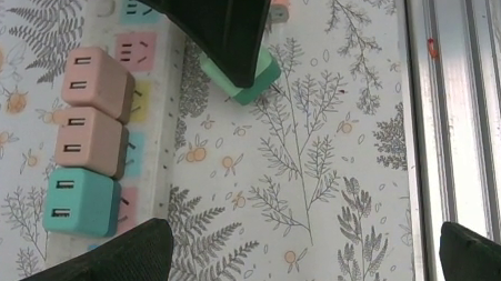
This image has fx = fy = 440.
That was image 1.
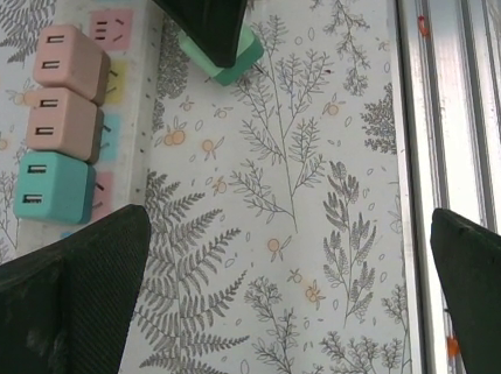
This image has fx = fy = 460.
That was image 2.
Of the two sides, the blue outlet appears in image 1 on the left.
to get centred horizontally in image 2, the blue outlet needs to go right.
